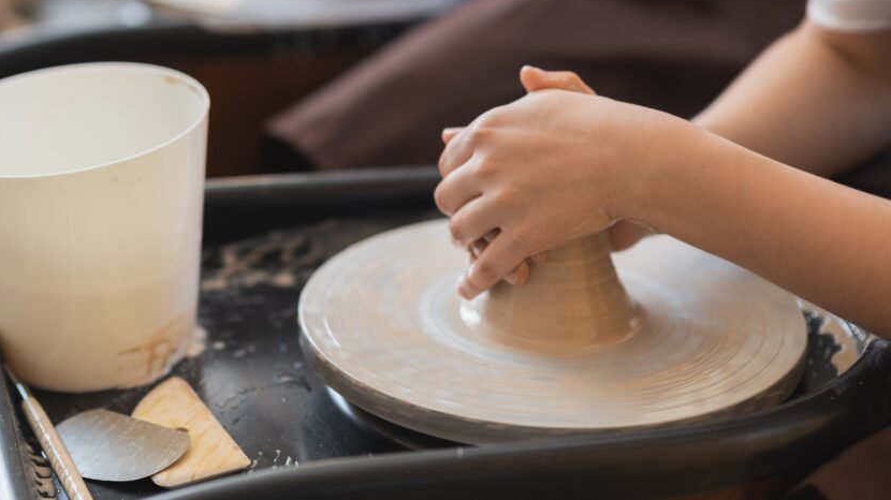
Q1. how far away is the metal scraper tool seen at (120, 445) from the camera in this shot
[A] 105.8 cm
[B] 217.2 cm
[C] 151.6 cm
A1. [A] 105.8 cm

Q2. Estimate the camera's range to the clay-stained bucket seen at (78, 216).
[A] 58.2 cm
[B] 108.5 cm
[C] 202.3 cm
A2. [B] 108.5 cm

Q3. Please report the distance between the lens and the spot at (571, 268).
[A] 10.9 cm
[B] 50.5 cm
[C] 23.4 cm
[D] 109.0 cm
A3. [D] 109.0 cm

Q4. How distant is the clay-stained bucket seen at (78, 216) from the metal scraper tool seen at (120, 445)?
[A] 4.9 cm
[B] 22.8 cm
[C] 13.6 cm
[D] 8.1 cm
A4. [C] 13.6 cm

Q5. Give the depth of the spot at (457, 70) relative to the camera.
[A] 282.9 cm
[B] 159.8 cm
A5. [B] 159.8 cm

